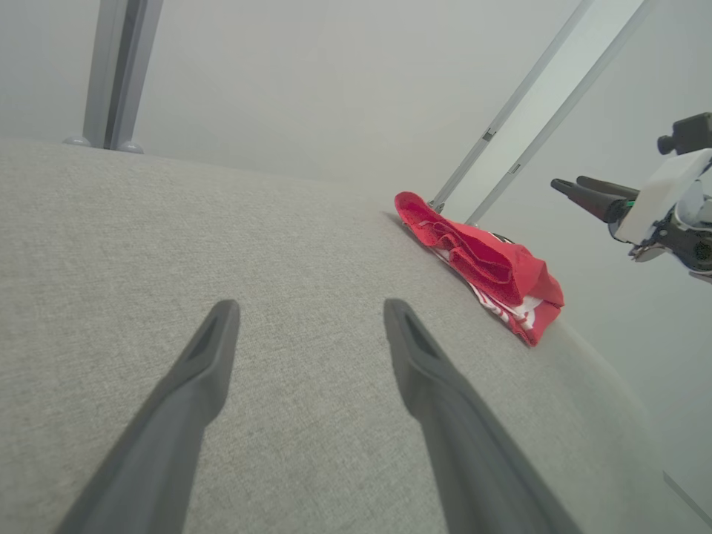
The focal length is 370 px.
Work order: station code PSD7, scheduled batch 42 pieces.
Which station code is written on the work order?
PSD7

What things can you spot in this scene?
Red and white fabric, grey surface, pale walls, metal posts, another robot gripper, two grey fingers

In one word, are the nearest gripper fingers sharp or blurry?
Blurry

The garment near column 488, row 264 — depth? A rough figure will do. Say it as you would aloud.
thirty-eight centimetres

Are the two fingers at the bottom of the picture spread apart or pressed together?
The gripper is open, with a clear gap between its fingers.

